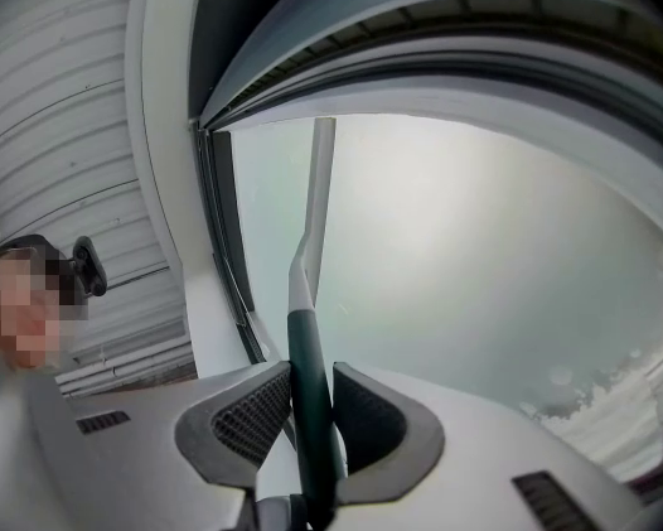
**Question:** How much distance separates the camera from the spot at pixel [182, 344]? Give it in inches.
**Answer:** 55.0 inches from the camera.

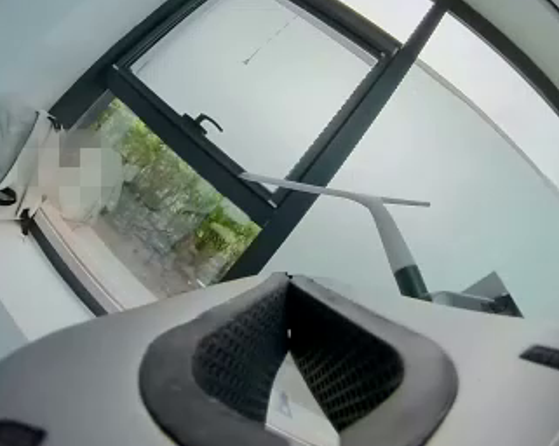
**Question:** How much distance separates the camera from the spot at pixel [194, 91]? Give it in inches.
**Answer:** 36.5 inches from the camera.

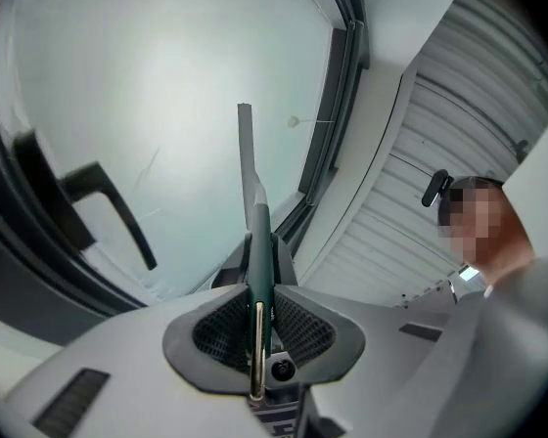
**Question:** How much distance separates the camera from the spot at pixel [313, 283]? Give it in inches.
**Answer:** 113.4 inches from the camera.

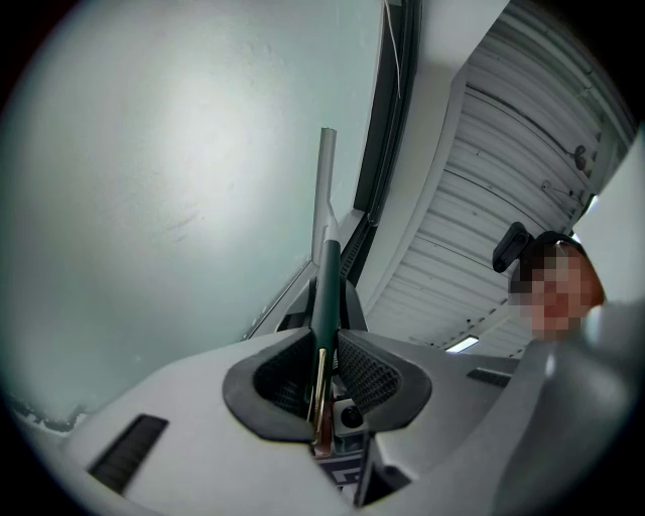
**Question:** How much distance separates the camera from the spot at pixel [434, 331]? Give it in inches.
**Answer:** 82.8 inches from the camera.

